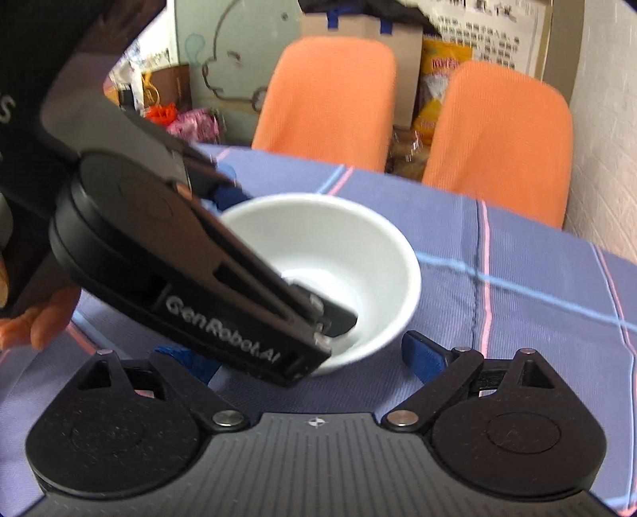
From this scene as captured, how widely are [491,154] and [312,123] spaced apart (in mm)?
457

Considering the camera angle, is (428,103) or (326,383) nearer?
(326,383)

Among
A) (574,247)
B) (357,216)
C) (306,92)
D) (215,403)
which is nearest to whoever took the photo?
(215,403)

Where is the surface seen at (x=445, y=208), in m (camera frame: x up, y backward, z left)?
(0.050, -0.272, -0.124)

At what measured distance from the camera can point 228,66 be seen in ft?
4.086

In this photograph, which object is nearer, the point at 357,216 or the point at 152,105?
the point at 357,216

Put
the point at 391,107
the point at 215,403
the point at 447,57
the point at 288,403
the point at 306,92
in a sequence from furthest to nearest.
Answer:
the point at 447,57
the point at 306,92
the point at 391,107
the point at 288,403
the point at 215,403

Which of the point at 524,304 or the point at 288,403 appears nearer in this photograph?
the point at 288,403

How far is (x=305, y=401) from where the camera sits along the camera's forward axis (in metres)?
0.142

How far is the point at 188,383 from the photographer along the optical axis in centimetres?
6.8

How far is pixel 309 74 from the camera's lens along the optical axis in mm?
667

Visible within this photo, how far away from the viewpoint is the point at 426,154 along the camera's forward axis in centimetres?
91.2

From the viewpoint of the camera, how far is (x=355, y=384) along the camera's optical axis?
0.491 ft

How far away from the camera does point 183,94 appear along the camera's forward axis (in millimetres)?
1278

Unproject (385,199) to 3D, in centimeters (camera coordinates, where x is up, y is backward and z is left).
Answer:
(5.9, -28.1, -6.4)

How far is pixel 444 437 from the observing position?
4.7 centimetres

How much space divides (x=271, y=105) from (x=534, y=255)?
75.2 cm

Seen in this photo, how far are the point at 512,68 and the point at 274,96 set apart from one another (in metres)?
0.881

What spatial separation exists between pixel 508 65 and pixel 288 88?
82.6cm

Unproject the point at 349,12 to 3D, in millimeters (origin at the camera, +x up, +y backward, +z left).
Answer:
(811, -723, -97)

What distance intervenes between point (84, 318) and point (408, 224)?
27.9 cm

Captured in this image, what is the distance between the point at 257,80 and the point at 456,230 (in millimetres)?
1395

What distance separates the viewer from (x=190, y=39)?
1.189 metres
